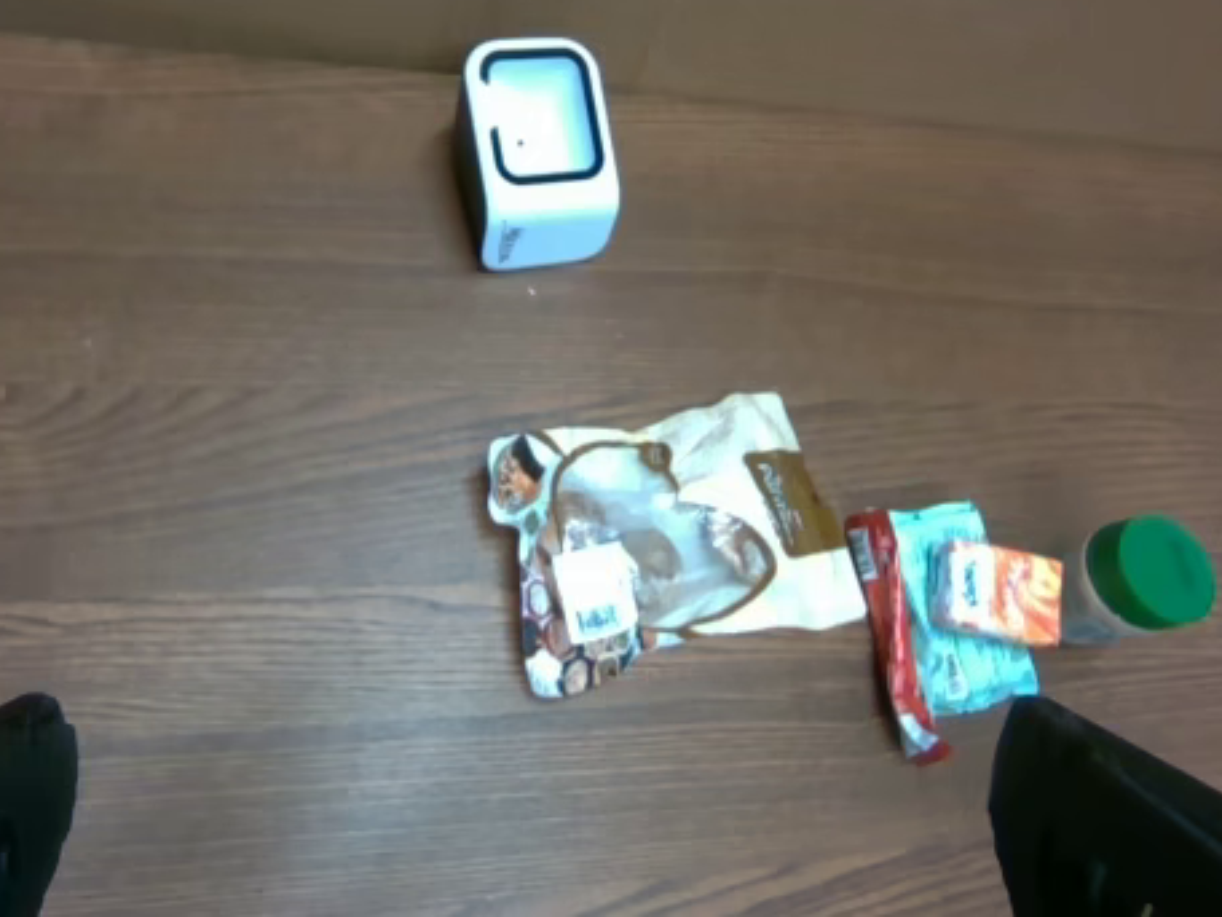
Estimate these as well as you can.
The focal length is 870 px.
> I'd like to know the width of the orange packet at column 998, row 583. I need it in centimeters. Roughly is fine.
Width-wise, the orange packet at column 998, row 583 comes in at 5 centimeters.
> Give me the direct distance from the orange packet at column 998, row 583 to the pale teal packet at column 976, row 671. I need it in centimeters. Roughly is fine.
The distance separating the orange packet at column 998, row 583 and the pale teal packet at column 976, row 671 is roughly 6 centimeters.
